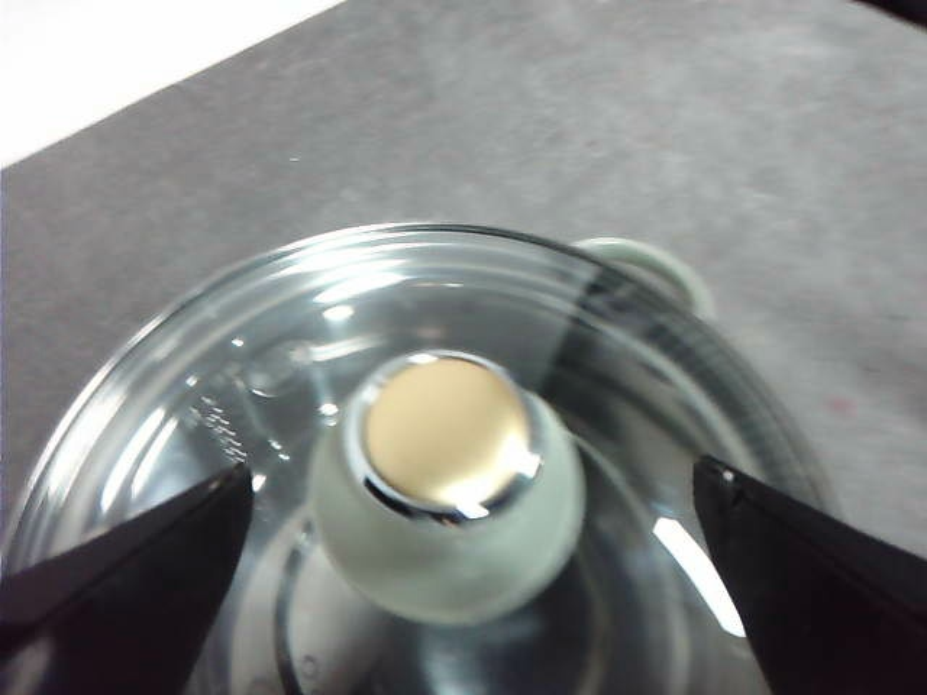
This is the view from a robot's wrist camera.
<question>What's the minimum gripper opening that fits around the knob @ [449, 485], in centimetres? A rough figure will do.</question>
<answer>Around 7 centimetres across.</answer>
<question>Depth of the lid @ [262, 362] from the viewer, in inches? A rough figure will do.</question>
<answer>Somewhere near 10 inches.</answer>
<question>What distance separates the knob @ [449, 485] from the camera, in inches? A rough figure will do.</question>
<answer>Looks like 6 inches.</answer>
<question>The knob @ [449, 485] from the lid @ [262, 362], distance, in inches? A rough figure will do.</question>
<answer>I'd say 5 inches.</answer>
